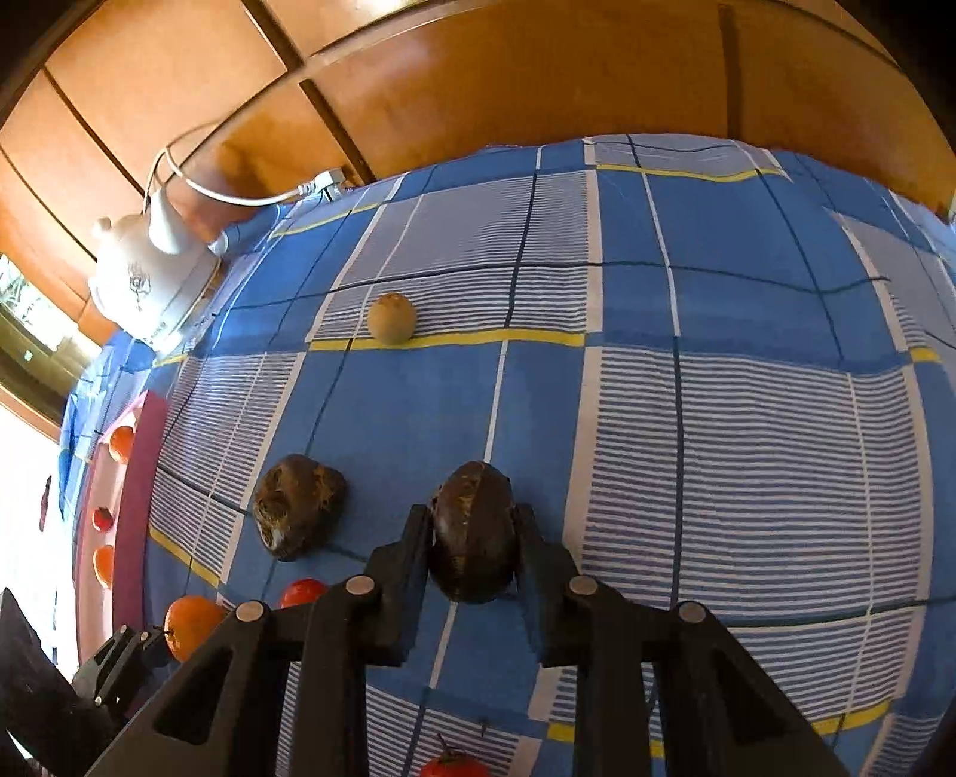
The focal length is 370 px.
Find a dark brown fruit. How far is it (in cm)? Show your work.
Position in the image: (472, 532)
Endpoints: (432, 532), (516, 532)
Span in pixels = 516 - 432 = 84 px
Real span ≈ 2.3 cm
Distance = focal length · real span / span in pixels = 370 · 2.3 / 84 = 10.1 cm
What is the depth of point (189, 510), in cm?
18.7
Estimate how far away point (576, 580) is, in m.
0.08
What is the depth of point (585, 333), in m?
0.15
